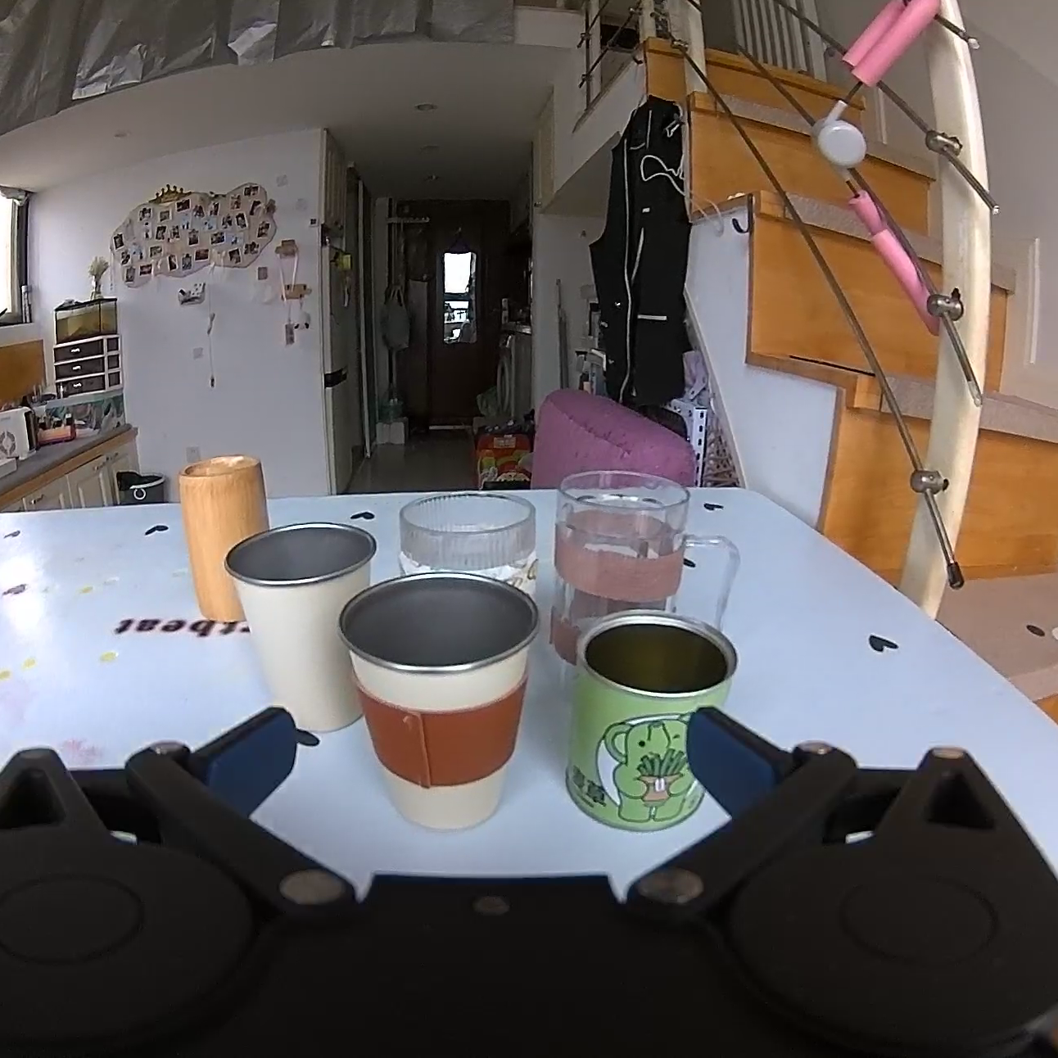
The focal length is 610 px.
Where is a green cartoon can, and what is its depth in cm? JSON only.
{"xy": [652, 723], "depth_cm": 24.4}
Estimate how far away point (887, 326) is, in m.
0.756
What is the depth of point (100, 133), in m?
1.702
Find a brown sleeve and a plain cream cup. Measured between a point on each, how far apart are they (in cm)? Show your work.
Brown sleeve: at (449, 744), depth ≈ 23.8 cm
Plain cream cup: at (308, 621), depth ≈ 29.9 cm
Offset in the image plane ≈ 8.8 cm
Depth offset = 29.9 − 23.8 = 6.1 cm
Total distance = √(offset in the image plane² + depth offset²) = √(8.8² + 6.1²) = 10.7 cm
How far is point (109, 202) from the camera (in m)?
2.270
